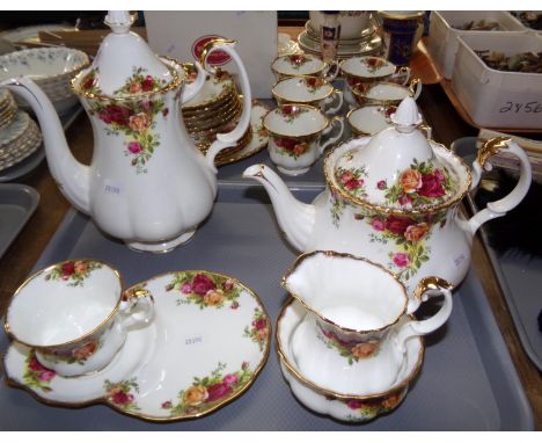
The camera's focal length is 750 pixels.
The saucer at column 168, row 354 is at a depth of 26.3 inches.
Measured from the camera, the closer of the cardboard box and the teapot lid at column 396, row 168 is the teapot lid.
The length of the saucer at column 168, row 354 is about 9.3 inches.
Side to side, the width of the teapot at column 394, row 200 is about 8.5 inches.
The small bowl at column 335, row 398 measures 4.2 inches across.
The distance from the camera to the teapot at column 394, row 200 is 24.5 inches.
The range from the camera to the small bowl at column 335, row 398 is 23.0 inches.
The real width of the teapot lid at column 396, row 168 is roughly 4.7 inches.
